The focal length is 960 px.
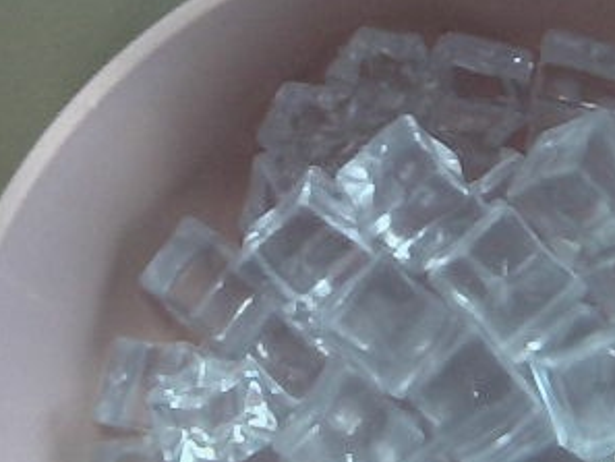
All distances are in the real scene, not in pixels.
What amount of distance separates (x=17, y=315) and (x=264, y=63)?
7.0 cm

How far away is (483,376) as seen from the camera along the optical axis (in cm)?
20.4

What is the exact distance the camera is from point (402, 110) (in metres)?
0.212

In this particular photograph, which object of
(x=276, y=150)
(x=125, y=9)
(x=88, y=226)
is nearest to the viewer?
(x=88, y=226)

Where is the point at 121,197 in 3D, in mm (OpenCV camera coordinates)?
(-39, -7, 200)

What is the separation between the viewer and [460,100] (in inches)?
8.30

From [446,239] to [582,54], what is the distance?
0.051 m

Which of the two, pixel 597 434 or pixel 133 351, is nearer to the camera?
pixel 597 434

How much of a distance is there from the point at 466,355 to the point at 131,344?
7.7 cm

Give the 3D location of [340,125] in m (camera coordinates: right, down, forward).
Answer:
(0.007, -0.024, 0.213)

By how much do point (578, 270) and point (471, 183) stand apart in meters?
0.029

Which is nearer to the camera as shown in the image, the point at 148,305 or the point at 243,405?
the point at 243,405

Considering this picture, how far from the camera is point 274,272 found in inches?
8.07

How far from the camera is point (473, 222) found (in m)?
0.205

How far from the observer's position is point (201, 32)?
0.551 ft

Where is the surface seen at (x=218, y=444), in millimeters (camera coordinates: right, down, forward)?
(-19, 45, 205)

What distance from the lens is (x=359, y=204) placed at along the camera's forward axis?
206mm

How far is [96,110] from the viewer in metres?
0.165

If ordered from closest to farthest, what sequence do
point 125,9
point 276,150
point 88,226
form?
point 88,226, point 276,150, point 125,9

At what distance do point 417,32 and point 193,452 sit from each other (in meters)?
0.103

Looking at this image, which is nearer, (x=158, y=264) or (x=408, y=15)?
(x=408, y=15)

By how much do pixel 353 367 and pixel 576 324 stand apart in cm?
4.8

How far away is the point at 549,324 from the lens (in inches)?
8.04
